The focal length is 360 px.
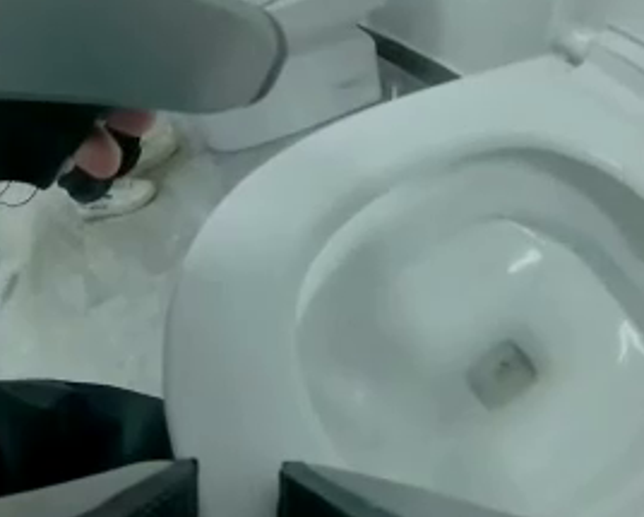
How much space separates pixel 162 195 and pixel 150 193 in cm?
3.8

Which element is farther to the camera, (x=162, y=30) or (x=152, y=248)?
(x=152, y=248)

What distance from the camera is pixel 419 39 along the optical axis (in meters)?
1.011

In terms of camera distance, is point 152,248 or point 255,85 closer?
point 255,85

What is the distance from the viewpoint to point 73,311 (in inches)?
28.73

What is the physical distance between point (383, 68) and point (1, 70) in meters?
1.302

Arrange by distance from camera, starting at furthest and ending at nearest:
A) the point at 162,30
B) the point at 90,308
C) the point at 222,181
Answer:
1. the point at 222,181
2. the point at 90,308
3. the point at 162,30

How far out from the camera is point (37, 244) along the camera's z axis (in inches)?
35.49

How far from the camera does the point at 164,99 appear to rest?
6.5 centimetres

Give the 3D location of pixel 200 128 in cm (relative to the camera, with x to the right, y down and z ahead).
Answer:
(-34.1, -38.4, 98.3)

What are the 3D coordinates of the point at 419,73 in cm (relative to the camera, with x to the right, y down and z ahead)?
(31.9, -57.6, 109.5)

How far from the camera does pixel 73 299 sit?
753mm

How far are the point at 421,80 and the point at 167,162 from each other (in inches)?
32.66

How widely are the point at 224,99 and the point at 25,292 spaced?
1.081m

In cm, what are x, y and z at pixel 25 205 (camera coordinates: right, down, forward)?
(-106.7, -21.3, 104.0)

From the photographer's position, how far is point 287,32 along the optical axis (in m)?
0.778

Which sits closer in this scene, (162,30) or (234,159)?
(162,30)

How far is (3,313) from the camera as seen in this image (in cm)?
75.9

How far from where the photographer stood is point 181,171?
975mm

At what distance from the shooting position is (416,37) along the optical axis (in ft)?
3.330

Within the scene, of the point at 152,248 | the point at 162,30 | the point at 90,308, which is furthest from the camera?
the point at 152,248

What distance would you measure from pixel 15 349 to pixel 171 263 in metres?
0.477

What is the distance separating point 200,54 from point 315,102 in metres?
0.996
